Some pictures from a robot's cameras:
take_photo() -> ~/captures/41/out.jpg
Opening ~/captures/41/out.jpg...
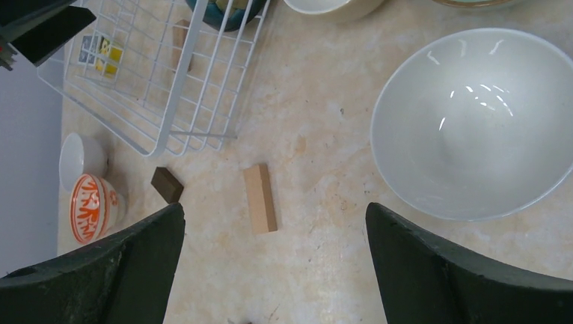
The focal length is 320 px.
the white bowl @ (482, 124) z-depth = 24.7 centimetres
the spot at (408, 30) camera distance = 28.8 centimetres
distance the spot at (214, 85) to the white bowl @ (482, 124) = 30.9 centimetres
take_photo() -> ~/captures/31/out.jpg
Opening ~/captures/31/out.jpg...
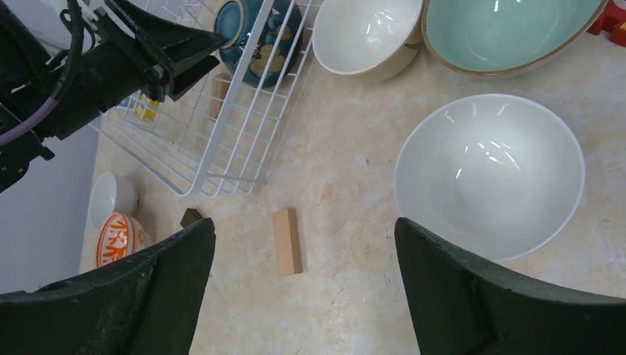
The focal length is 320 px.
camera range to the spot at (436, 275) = 10.0 centimetres
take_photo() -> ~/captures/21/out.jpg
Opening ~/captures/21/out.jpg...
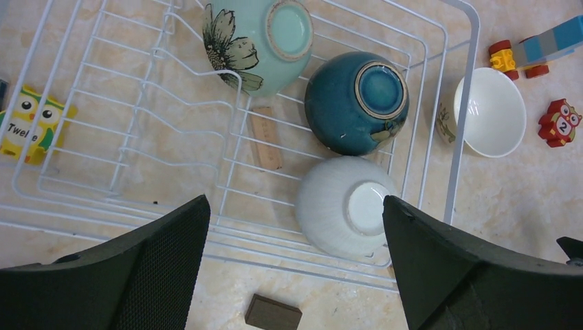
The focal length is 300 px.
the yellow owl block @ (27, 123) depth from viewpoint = 28.6 centimetres
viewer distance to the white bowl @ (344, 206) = 28.6 centimetres
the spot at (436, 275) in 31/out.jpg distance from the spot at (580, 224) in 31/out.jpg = 20.4 centimetres
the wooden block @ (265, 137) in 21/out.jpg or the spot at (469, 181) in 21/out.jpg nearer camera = the wooden block @ (265, 137) in 21/out.jpg
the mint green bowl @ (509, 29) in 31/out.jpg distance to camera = 26.5 centimetres
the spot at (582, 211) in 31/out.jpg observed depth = 23.2 centimetres
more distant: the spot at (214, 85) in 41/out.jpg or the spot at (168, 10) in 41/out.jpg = the spot at (168, 10) in 41/out.jpg
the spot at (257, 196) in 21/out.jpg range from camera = 35.8 centimetres
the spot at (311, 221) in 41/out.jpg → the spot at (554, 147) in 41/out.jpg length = 20.6 centimetres
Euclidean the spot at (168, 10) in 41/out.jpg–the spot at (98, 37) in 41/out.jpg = 21.4 centimetres
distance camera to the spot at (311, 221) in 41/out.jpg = 33.2 centimetres
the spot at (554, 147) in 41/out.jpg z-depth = 19.4 centimetres
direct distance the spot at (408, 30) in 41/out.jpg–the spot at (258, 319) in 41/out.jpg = 33.6 centimetres
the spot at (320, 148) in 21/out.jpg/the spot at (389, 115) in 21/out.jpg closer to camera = the spot at (389, 115) in 21/out.jpg
